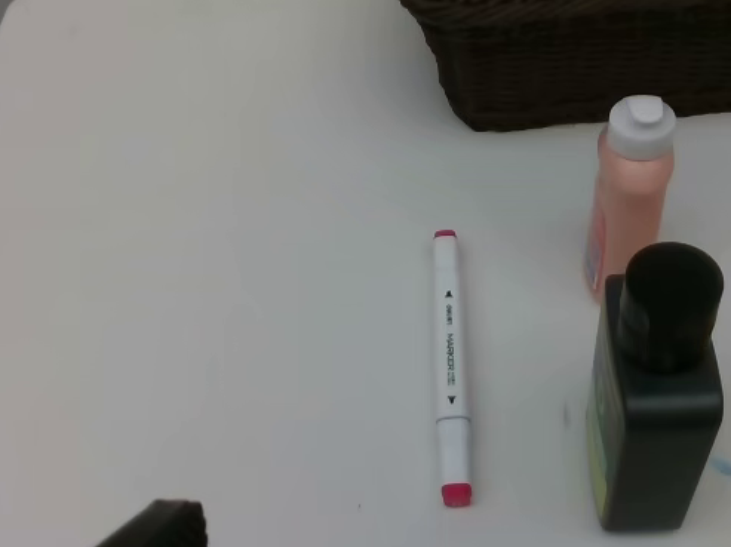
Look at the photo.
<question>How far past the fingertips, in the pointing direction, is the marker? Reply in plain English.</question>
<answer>Approximately 0.270 meters.</answer>
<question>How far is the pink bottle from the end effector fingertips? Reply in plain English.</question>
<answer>I'd put it at 0.284 meters.</answer>
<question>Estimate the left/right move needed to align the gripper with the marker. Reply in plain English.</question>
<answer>Close to 0.010 meters to the left.</answer>
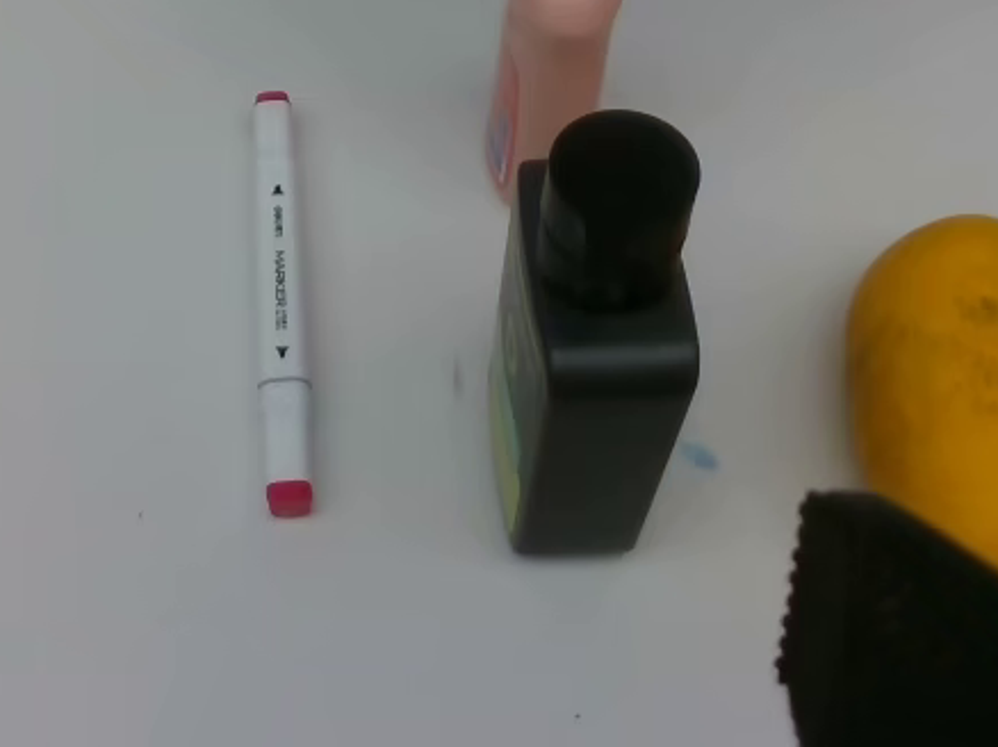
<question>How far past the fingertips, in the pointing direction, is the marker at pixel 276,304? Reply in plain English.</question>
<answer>Approximately 0.268 meters.</answer>
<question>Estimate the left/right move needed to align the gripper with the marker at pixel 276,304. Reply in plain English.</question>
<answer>Close to 0.010 meters to the left.</answer>
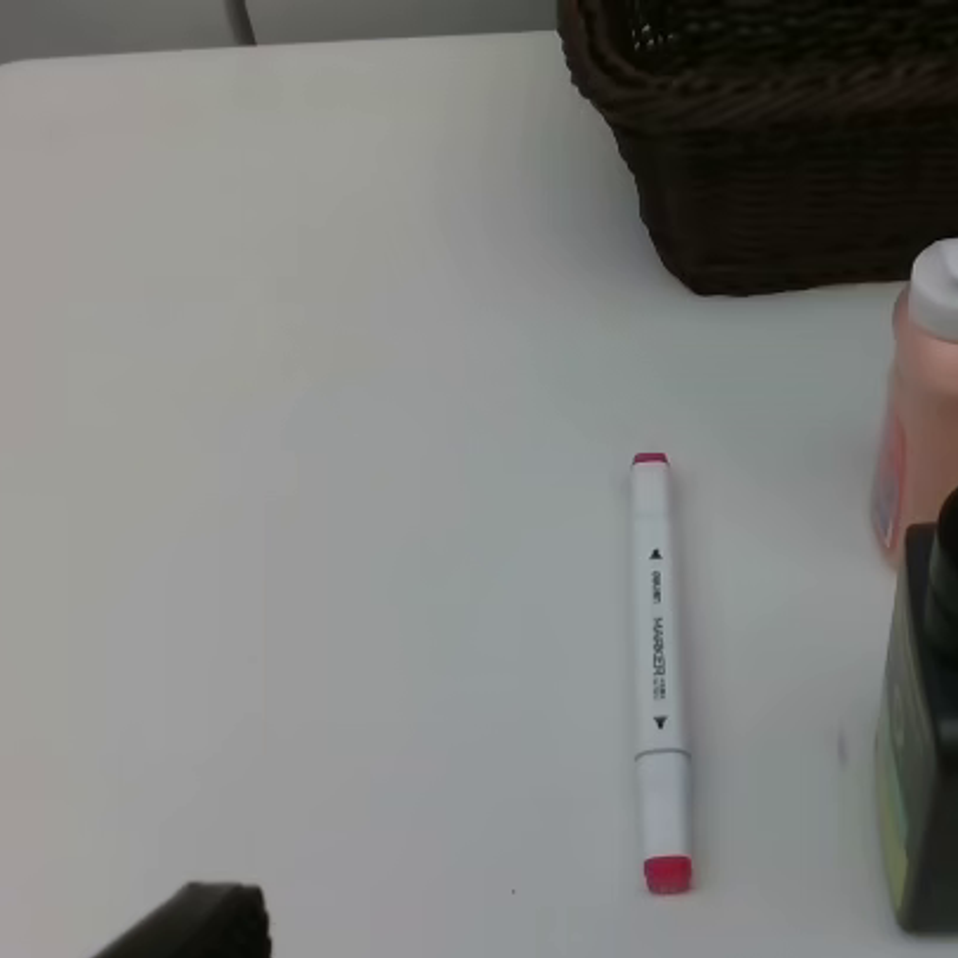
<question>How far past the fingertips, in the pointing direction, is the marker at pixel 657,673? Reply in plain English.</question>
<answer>Approximately 0.268 meters.</answer>
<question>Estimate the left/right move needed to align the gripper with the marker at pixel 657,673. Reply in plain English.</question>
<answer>Close to 0.010 meters to the left.</answer>
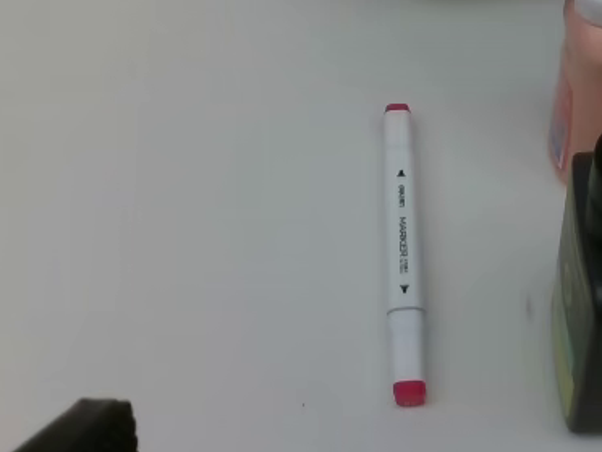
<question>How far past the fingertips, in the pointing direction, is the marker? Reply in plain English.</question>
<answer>Approximately 0.268 meters.</answer>
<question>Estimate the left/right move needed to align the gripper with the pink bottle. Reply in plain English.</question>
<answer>Close to 0.068 meters to the right.</answer>
